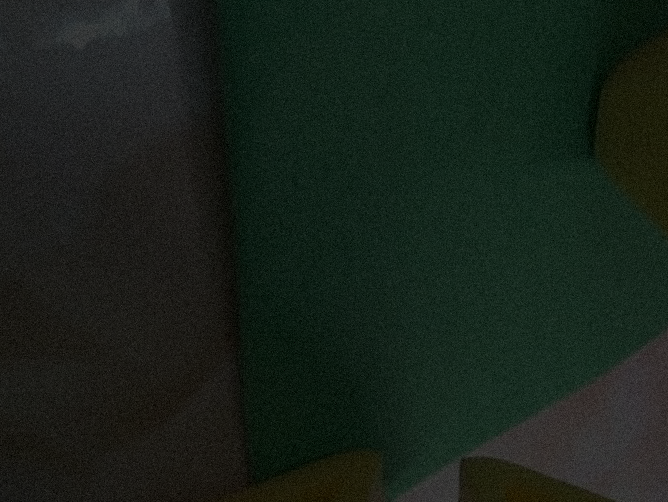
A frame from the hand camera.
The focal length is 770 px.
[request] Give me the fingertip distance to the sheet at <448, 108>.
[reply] Approx. 1.8 inches
